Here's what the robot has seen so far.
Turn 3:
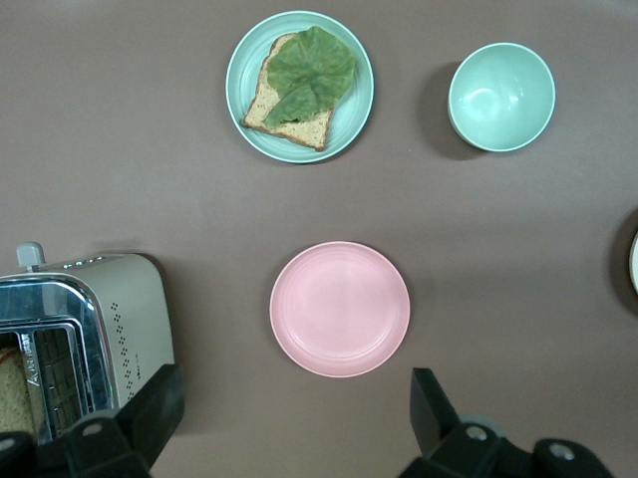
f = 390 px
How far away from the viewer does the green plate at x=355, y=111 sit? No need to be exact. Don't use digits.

fifty-three centimetres

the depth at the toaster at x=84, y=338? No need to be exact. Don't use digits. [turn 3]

forty centimetres

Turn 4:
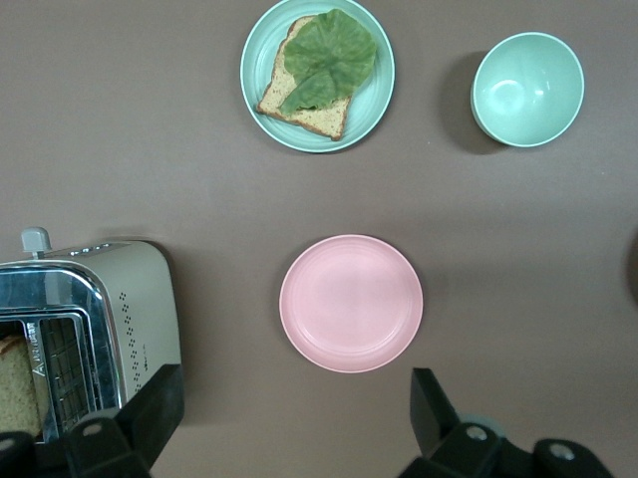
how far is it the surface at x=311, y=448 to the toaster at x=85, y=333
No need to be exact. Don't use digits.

thirty-seven centimetres

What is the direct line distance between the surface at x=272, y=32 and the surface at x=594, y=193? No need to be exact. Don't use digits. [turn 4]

forty-nine centimetres

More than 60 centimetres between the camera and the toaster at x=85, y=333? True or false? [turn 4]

false

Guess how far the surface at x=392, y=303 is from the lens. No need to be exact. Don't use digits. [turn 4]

fifty-five centimetres

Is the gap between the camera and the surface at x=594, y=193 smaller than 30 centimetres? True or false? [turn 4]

false

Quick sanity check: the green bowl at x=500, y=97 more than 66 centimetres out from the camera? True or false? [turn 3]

false

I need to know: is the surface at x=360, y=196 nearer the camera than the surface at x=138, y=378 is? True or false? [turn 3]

false

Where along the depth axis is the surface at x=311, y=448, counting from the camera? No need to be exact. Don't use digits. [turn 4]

fifty-nine centimetres

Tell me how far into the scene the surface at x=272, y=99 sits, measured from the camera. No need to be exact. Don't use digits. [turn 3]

fifty-one centimetres

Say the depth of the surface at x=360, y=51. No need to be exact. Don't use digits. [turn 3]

fifty-one centimetres

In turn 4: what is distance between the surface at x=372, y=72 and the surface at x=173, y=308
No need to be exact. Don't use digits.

forty-two centimetres

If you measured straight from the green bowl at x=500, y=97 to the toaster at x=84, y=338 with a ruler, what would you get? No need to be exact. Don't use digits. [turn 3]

fifty-eight centimetres

